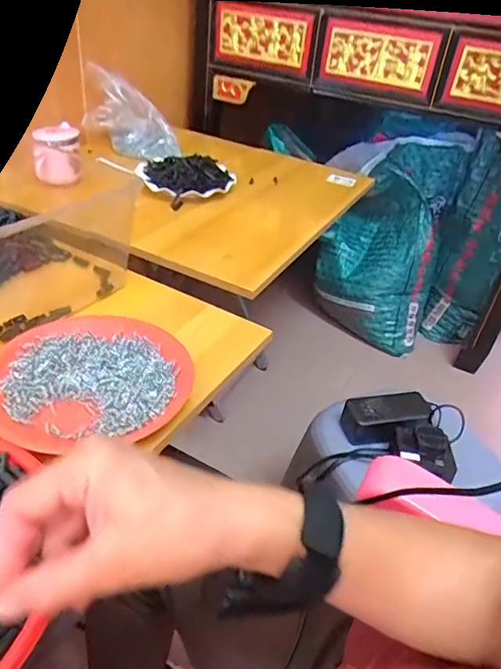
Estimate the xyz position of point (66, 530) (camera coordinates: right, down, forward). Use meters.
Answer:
(-0.097, 0.103, 0.261)

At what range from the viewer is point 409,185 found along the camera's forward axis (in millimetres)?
1373

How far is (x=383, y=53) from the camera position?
104.0cm

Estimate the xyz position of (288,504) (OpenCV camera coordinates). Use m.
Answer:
(0.020, 0.090, 0.264)

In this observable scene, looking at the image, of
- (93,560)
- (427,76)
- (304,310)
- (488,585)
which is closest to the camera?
(93,560)

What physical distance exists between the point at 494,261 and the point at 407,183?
0.319 meters

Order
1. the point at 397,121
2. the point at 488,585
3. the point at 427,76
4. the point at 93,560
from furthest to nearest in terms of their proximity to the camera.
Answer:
the point at 397,121 → the point at 427,76 → the point at 488,585 → the point at 93,560

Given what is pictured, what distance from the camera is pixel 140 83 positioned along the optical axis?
1385 mm

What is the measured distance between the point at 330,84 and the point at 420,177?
0.400 metres

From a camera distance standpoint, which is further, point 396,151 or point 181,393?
point 396,151

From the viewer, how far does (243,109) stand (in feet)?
4.269

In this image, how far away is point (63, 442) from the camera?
0.434m

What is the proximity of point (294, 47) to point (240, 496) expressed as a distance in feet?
3.777

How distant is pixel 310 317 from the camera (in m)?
1.579

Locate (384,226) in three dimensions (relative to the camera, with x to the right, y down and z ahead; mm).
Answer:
(389, -312, 1433)

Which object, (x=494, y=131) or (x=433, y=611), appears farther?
(x=494, y=131)

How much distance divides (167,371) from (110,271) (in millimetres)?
234

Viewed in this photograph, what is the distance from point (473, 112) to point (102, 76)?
2.556ft

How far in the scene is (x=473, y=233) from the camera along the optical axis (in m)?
1.359

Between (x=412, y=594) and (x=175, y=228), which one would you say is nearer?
(x=412, y=594)

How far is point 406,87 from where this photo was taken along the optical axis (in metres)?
1.052

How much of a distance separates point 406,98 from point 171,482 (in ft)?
3.540

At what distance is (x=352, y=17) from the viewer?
1008mm
